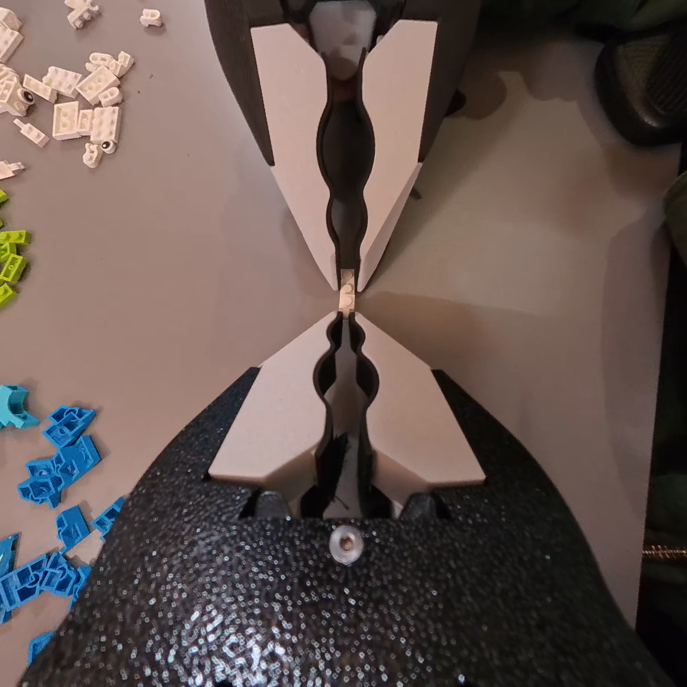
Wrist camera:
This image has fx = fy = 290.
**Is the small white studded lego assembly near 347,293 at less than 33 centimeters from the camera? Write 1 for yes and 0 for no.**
1

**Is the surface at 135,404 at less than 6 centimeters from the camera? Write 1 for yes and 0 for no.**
0

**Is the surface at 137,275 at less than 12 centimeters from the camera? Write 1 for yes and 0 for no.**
0

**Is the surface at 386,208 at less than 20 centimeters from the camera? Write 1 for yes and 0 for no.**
1

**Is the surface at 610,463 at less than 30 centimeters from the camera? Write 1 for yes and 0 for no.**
1

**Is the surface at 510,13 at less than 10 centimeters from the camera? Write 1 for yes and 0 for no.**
0

